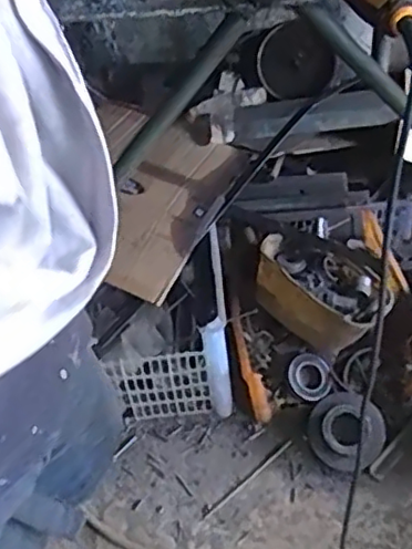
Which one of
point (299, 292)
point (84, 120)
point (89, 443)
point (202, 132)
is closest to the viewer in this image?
point (84, 120)

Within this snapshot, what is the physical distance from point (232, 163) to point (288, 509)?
0.697 meters

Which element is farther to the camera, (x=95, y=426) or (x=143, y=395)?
(x=143, y=395)

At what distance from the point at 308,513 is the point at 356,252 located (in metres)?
0.510

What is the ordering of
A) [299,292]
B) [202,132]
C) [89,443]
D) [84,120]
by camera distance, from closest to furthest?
[84,120], [89,443], [299,292], [202,132]

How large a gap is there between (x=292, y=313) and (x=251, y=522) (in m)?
0.378

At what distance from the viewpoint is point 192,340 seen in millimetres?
1276

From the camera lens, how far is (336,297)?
1305 millimetres

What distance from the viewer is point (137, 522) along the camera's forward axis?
4.152 feet

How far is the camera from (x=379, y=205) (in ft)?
4.997

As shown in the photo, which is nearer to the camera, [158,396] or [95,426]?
[95,426]

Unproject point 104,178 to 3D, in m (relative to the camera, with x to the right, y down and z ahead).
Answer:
(-0.043, -0.041, 0.291)

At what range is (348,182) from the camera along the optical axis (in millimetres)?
1511

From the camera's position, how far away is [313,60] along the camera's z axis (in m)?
1.612

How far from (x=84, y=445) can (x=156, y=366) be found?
52.3 cm

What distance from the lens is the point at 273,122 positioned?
5.038 feet

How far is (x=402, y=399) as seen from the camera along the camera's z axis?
1.331 meters

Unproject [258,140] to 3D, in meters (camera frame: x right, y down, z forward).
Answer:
(0.119, -0.304, 1.526)

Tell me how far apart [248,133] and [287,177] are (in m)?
0.135

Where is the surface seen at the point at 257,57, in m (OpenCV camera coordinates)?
(0.122, -0.516, 1.586)

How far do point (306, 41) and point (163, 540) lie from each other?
1.135 meters

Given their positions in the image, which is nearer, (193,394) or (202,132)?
(193,394)

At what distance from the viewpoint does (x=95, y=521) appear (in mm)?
1268
